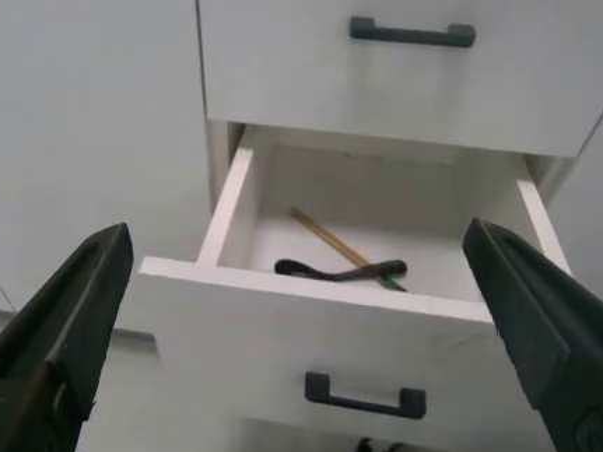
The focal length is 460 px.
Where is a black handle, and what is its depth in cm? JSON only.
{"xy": [459, 35], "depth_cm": 35.0}
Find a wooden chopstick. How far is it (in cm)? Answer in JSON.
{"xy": [298, 214], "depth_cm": 60.2}
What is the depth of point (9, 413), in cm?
7.2
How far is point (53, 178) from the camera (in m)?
0.536
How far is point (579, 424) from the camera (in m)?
0.084
